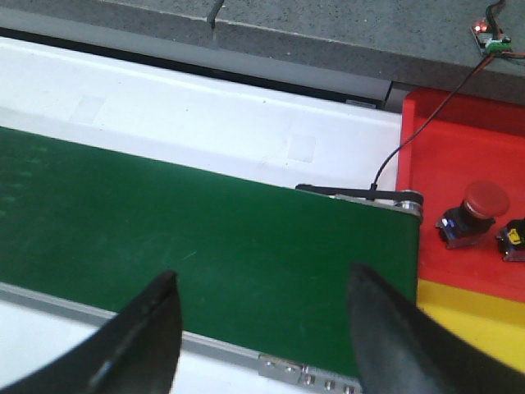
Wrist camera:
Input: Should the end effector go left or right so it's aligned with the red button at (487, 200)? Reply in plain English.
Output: To line up with the red button at (487, 200), the gripper must shift right.
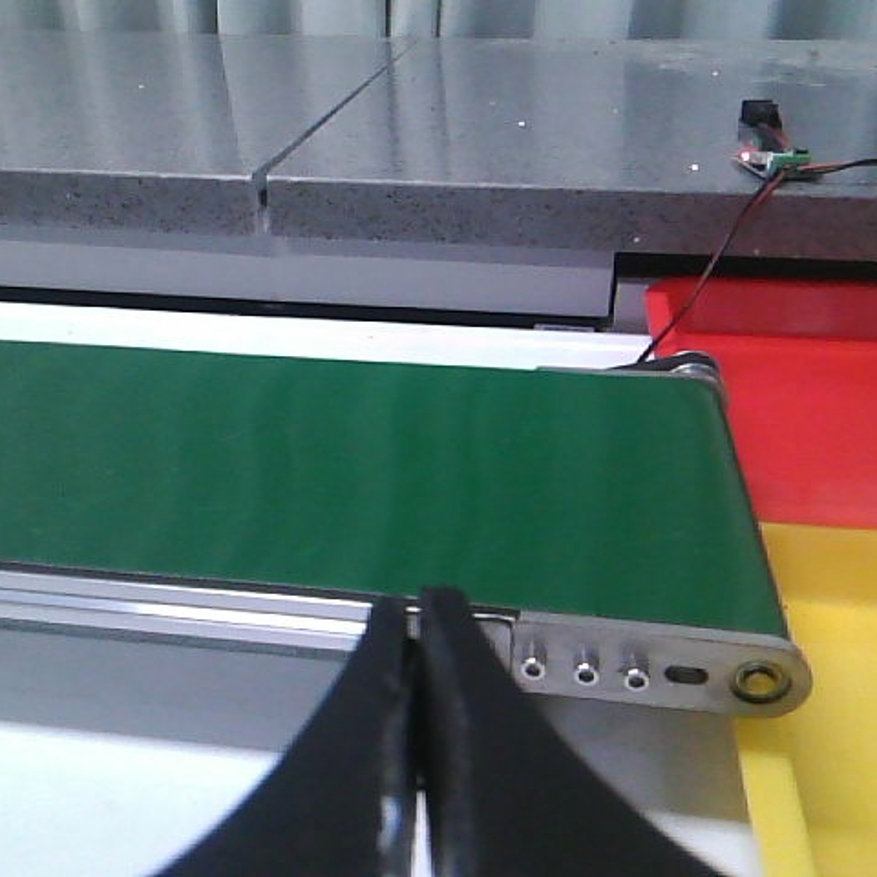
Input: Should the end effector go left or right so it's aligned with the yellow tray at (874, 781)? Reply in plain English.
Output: To line up with the yellow tray at (874, 781), the gripper must shift right.
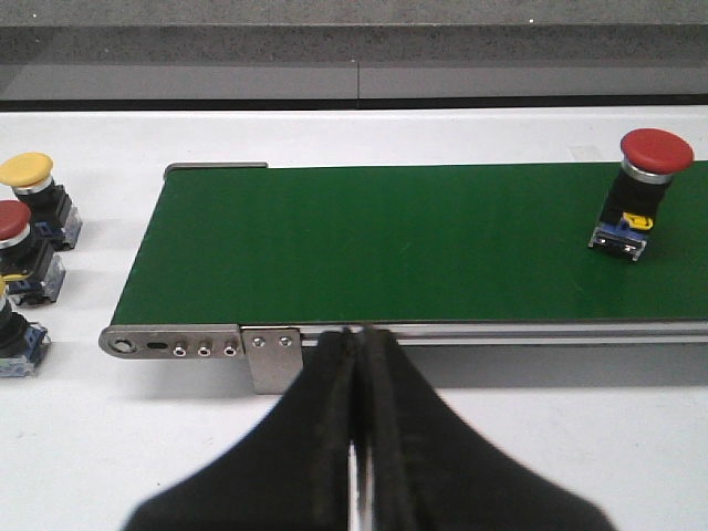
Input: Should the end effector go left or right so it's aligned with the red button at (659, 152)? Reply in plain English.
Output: To line up with the red button at (659, 152), the gripper must shift right.
